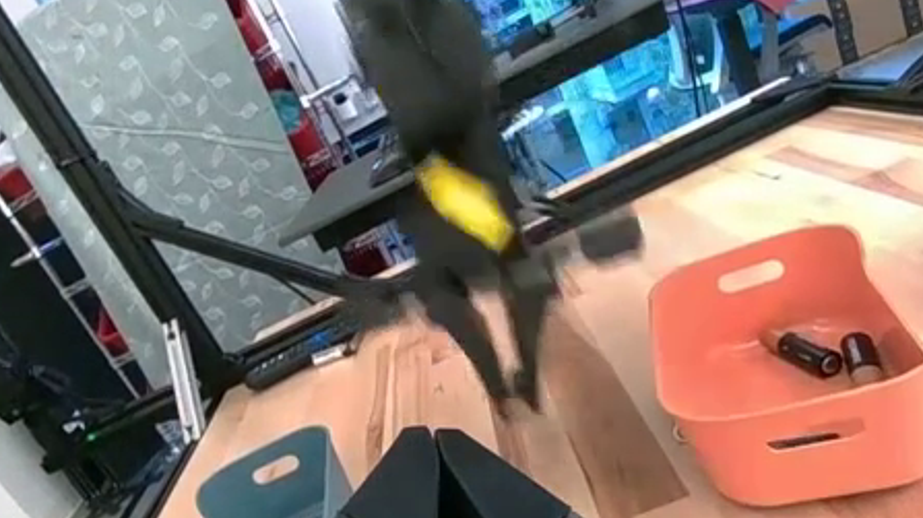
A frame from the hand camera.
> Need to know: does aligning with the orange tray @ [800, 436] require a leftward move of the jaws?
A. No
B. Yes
A.
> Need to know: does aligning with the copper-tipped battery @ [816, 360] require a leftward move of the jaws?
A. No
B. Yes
A.
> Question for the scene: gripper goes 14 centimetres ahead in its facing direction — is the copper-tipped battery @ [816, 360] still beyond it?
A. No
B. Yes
B.
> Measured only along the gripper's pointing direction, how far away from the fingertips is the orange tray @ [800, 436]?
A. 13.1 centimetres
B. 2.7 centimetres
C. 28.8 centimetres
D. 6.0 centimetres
A.
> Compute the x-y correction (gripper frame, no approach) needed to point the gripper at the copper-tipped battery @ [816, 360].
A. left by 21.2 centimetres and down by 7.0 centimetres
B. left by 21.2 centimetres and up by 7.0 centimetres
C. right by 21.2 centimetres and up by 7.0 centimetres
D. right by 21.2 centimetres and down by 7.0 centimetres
D.
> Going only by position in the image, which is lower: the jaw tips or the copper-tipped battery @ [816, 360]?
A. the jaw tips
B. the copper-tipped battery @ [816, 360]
A.
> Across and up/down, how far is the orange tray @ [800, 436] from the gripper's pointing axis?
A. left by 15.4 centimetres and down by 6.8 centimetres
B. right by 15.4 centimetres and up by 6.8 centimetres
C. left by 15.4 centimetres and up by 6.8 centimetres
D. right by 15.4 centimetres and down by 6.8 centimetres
D.
